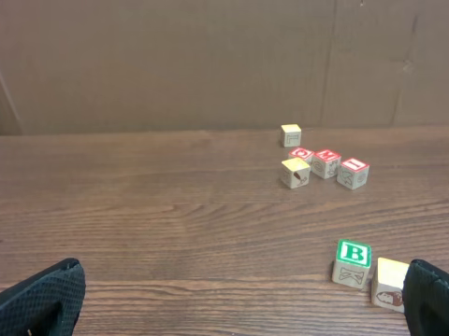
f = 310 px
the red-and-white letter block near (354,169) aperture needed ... 0.041 meters
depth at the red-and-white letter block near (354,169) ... 0.409 meters
